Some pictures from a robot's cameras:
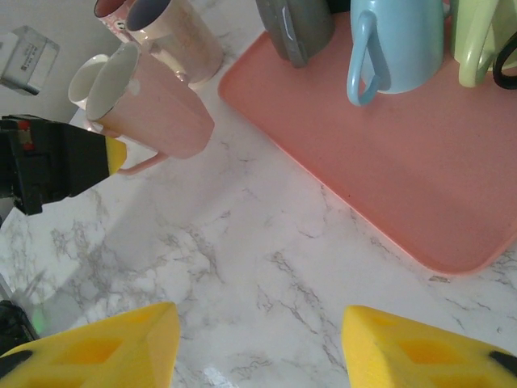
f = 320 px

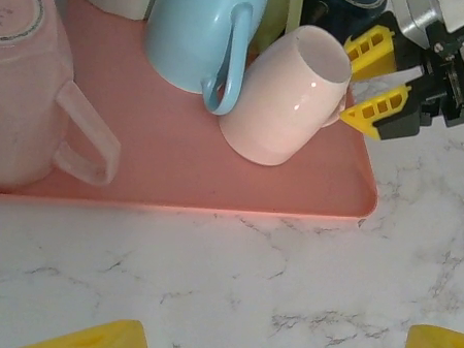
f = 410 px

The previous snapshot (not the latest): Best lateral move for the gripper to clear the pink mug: right.
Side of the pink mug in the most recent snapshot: left.
